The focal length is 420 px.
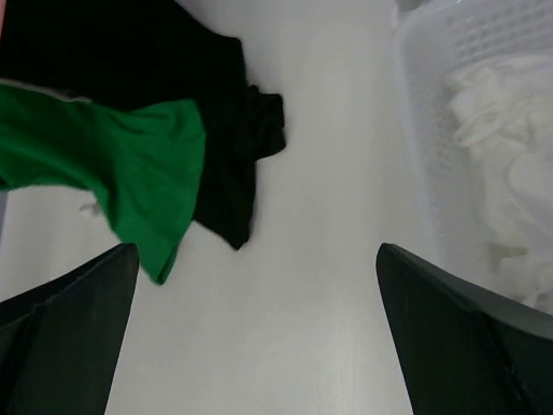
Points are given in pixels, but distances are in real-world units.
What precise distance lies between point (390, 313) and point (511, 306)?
5.2 cm

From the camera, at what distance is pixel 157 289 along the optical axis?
57.3 centimetres

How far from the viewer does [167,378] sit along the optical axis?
538mm

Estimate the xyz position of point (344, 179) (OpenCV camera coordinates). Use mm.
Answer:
(75, -32, 468)

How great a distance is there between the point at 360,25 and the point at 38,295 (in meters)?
0.49

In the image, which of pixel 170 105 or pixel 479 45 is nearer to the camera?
pixel 479 45

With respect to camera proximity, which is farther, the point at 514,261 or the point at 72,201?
the point at 72,201

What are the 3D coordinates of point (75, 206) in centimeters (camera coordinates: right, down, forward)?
(-34.0, -0.1, 69.9)

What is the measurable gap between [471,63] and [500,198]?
0.415ft

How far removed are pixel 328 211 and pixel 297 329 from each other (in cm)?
13.4

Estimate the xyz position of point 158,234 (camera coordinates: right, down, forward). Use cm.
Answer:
(-15.8, 3.6, 55.9)

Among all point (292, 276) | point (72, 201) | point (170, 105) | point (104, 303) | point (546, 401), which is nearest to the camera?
point (546, 401)

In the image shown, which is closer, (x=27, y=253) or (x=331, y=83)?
(x=331, y=83)

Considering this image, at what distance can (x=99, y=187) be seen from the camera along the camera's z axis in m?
0.58

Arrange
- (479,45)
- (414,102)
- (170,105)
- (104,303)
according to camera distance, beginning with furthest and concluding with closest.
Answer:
(170,105)
(479,45)
(414,102)
(104,303)

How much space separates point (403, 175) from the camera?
1.432ft

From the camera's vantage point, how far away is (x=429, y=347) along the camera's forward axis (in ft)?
0.35

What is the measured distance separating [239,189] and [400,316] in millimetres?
391

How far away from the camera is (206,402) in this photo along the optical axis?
50.3 centimetres

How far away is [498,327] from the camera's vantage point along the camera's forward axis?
77mm

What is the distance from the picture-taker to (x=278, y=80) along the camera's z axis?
537mm

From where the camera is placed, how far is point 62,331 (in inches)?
3.60

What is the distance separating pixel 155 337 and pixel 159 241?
128 mm
